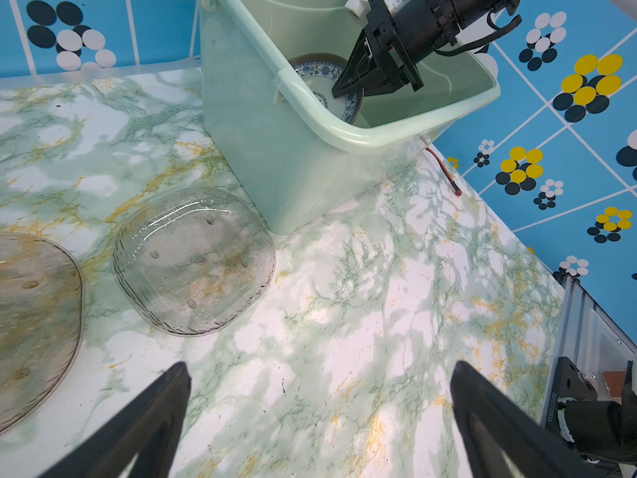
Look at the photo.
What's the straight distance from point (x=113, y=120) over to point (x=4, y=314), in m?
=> 0.222 m
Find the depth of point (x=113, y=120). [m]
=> 0.322 m
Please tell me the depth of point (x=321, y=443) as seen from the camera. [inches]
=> 10.7 in
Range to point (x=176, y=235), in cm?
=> 29.5 cm
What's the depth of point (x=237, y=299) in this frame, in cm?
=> 29.3 cm
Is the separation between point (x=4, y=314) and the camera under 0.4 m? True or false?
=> true
